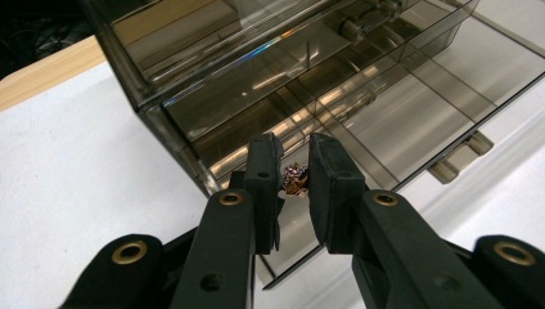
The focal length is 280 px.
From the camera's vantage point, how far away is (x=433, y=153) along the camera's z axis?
194 millimetres

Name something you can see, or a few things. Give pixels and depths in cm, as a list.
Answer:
- open drawer [360, 121]: 21.4 cm

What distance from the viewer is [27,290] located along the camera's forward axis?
0.18 metres

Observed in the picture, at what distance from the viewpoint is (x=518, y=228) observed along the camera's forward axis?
0.16 metres

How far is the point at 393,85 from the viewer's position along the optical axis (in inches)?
8.91

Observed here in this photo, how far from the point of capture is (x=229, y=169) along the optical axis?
20.5cm

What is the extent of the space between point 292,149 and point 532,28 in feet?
0.78

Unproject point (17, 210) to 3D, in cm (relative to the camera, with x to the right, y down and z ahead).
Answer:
(-19.5, 4.3, 21.2)

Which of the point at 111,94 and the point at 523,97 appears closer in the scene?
the point at 523,97

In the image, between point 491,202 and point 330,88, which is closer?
point 491,202

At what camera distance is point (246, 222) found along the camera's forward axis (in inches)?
2.56

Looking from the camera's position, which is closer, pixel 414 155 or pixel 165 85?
pixel 165 85

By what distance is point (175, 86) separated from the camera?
109 mm

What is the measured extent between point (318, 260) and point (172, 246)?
0.394ft

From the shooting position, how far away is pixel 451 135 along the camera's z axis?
19.9 cm

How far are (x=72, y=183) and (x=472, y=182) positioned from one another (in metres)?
0.29

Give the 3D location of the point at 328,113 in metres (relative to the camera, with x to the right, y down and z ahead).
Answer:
(0.044, -0.032, 0.219)

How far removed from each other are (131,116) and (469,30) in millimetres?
311
